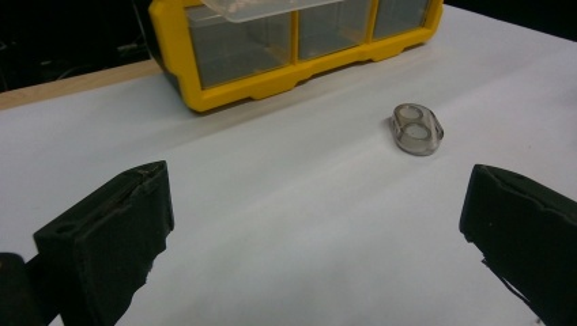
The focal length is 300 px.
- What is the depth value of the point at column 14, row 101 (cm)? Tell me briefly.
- Looks like 37.8 centimetres.
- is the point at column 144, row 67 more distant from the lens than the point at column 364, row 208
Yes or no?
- Yes
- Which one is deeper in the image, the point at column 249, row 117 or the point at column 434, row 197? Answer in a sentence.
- I think the point at column 249, row 117.
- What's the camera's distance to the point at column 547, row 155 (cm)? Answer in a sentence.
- It's 27.9 centimetres away.
